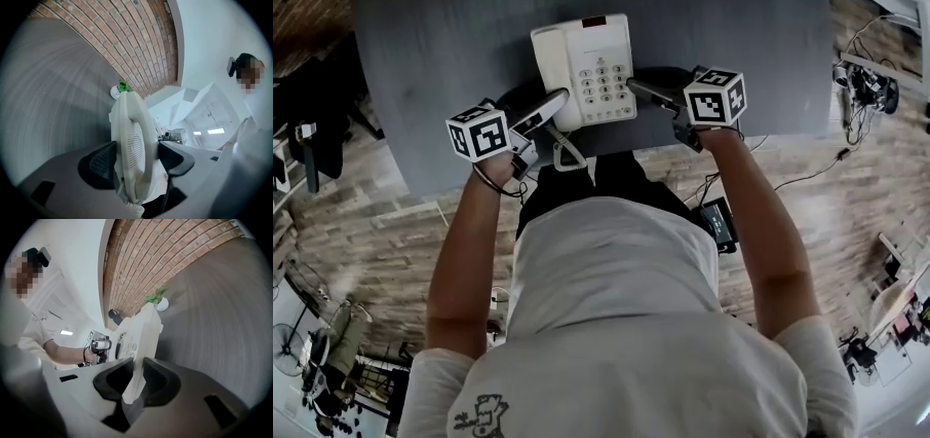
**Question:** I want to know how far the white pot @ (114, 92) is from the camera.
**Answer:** 240 mm

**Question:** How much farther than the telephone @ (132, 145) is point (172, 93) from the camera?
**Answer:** 772 mm

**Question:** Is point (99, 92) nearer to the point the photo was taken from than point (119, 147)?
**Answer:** Nope

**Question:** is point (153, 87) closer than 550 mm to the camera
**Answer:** Nope

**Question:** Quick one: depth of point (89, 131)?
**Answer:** 114 mm

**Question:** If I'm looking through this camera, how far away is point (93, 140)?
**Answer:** 112 mm

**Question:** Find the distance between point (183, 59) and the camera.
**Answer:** 477 mm

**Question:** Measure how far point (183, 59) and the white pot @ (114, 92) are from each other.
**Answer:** 759 mm

